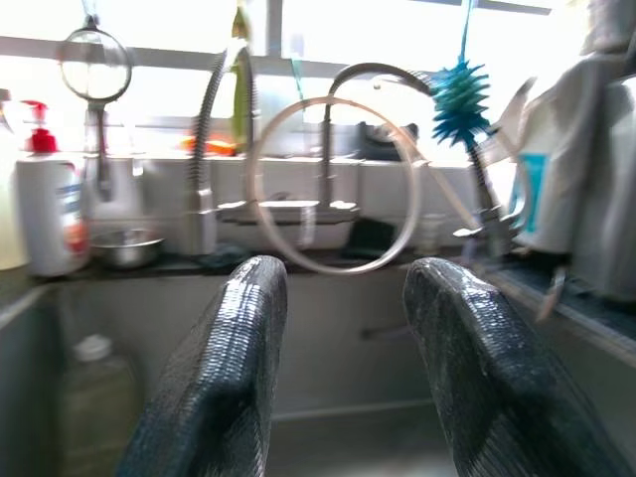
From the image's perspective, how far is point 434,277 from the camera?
0.280 ft

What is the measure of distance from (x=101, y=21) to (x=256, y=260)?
51.8 centimetres

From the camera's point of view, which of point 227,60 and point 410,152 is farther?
point 410,152

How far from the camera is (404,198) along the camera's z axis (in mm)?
589

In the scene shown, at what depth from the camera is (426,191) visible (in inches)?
23.39

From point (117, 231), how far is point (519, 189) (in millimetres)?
513

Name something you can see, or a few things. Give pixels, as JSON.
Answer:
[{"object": "clear plastic bottle", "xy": [88, 397]}]

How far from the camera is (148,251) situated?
48.8cm

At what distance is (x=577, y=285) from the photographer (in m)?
0.454

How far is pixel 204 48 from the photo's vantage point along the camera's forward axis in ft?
1.705

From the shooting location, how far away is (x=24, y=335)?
15.49 inches

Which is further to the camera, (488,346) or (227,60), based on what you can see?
(227,60)

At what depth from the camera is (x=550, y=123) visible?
487mm

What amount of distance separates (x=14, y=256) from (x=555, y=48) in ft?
2.413

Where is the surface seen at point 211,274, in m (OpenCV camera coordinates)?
(-0.140, 0.045, 0.500)

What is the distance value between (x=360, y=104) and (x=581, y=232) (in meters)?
0.310

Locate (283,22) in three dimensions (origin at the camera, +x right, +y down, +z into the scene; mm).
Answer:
(-51, -292, 528)

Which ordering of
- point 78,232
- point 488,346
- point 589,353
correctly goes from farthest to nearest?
point 78,232 > point 589,353 > point 488,346
